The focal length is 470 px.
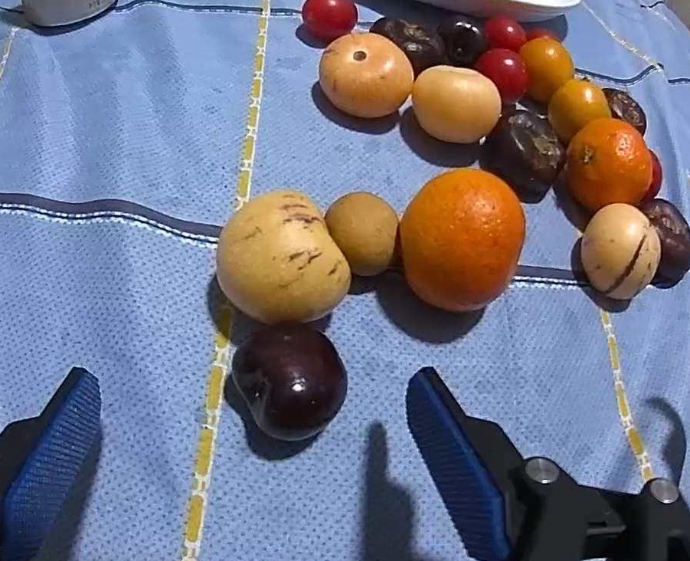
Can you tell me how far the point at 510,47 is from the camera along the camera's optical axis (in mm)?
246

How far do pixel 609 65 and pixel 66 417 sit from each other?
0.404 metres

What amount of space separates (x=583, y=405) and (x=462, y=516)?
0.101 m

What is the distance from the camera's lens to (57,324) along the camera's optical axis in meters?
0.136

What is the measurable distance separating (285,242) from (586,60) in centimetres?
31.1

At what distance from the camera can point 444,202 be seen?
0.463ft

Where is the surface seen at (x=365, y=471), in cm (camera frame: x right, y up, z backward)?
(0.8, -5.8, -13.5)

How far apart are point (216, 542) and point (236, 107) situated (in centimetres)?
17.8

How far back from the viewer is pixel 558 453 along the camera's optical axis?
0.487ft

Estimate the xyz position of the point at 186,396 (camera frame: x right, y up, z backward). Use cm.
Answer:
(-4.7, -3.6, -13.5)

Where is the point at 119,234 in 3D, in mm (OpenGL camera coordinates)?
(-82, 17, -157)

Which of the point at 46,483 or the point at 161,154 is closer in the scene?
the point at 46,483

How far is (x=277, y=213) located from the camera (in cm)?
13.1

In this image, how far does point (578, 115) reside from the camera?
21.1 cm

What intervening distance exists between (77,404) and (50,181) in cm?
11.5

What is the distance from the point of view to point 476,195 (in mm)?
141

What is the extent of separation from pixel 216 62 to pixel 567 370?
216 mm

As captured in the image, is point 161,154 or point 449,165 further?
point 449,165

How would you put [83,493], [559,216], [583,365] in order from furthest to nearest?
[559,216], [583,365], [83,493]

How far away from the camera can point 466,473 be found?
85mm

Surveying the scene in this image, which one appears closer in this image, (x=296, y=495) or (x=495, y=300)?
(x=296, y=495)

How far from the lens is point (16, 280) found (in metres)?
0.140

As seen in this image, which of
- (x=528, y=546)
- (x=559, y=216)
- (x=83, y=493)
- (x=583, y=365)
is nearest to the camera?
(x=528, y=546)
